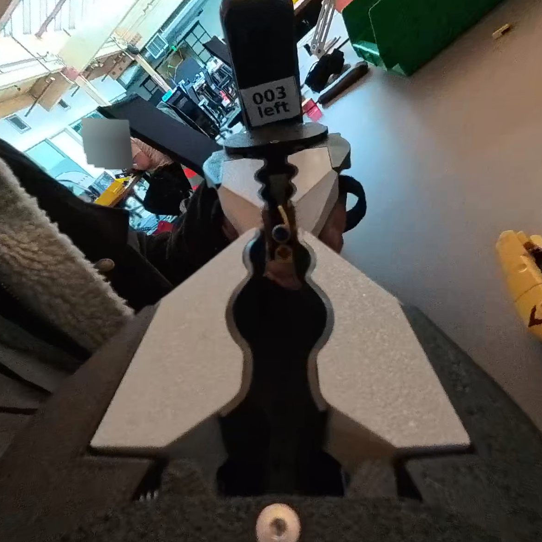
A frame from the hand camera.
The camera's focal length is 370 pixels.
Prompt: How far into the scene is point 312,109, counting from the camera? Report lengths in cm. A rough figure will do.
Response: Maybe 72 cm.

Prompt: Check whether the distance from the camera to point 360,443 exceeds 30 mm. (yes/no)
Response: Yes

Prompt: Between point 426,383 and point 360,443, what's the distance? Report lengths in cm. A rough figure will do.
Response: ~2 cm

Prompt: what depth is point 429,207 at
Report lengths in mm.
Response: Depth: 296 mm.

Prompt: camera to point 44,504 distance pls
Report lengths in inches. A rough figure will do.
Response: Close to 2 in.

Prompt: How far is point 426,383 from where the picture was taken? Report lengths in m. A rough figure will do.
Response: 0.07 m from the camera.

